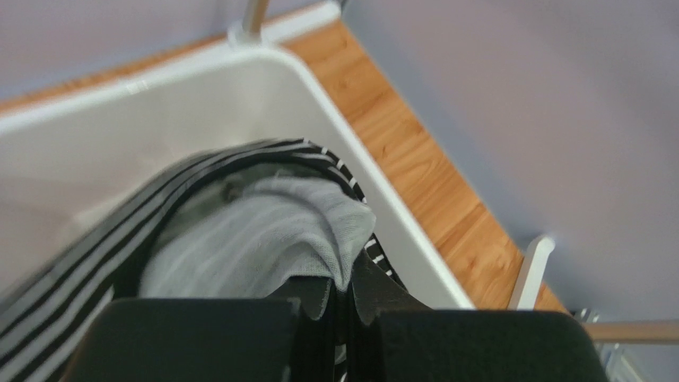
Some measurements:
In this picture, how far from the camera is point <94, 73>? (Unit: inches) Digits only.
16.1
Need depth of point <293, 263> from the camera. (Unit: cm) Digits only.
10.8
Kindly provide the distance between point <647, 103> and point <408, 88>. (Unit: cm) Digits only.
33.7
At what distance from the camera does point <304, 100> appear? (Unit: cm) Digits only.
32.5
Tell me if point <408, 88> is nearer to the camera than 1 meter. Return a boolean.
True
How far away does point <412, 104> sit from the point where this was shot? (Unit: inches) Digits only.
24.9
